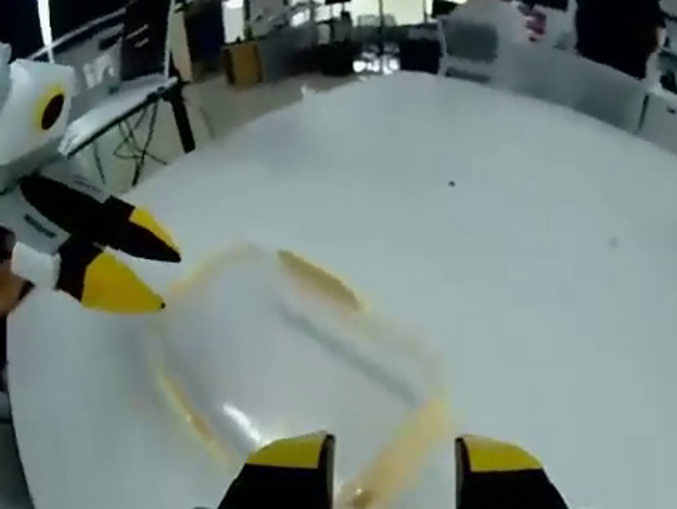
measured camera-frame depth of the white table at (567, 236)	11.9 in
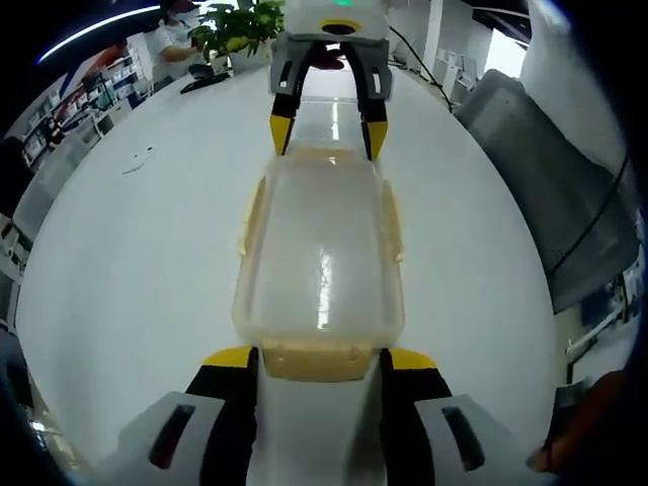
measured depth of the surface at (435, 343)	4.8 in
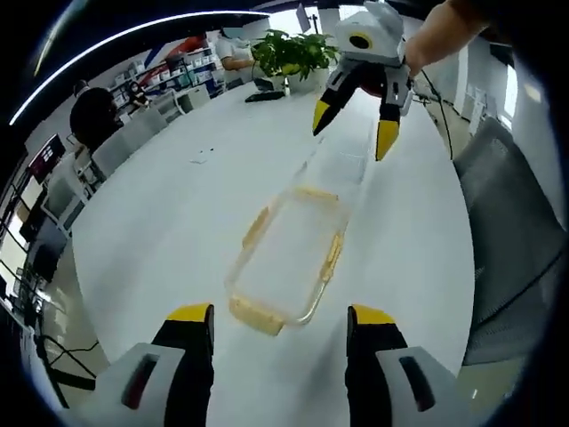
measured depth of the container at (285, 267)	8.6 in
